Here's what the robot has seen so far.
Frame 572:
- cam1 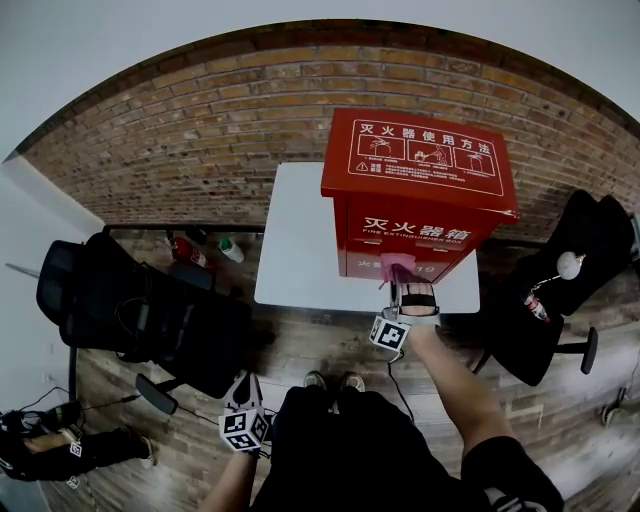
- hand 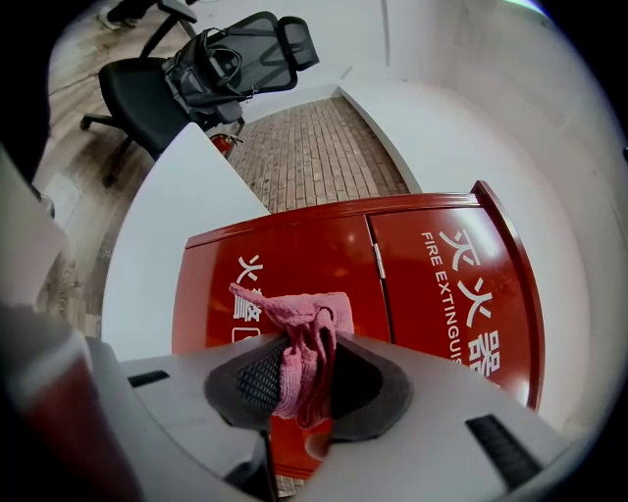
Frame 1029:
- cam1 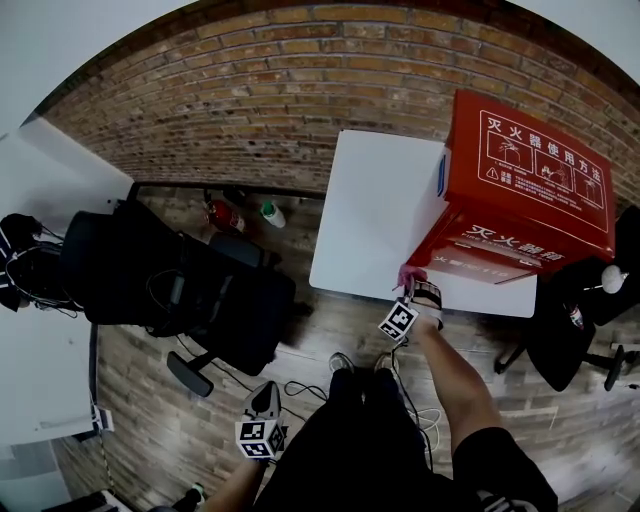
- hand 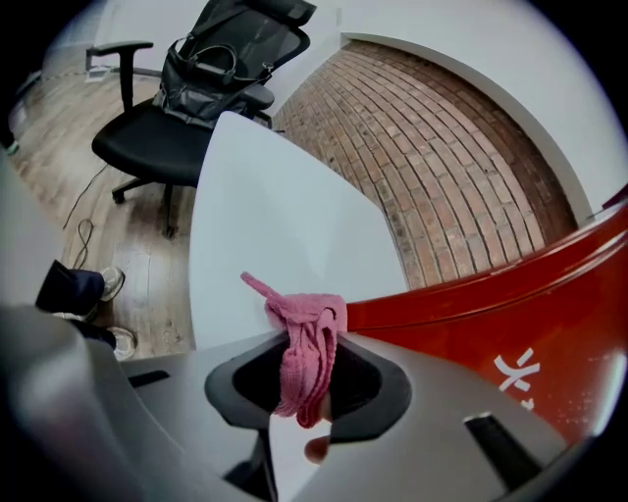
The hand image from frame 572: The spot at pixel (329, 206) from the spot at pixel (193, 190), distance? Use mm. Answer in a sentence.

The distance separating the spot at pixel (329, 206) and the spot at pixel (193, 190) is roughly 301mm.

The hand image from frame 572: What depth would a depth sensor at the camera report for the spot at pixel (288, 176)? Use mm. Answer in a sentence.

From the lens, the spot at pixel (288, 176) is about 932mm away.

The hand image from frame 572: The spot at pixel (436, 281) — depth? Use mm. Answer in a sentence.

Measured from the camera, the spot at pixel (436, 281) is 119mm away.

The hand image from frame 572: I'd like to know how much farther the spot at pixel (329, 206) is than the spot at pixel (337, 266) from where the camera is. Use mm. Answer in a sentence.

With the spot at pixel (337, 266) set to zero depth, the spot at pixel (329, 206) sits at 30mm.

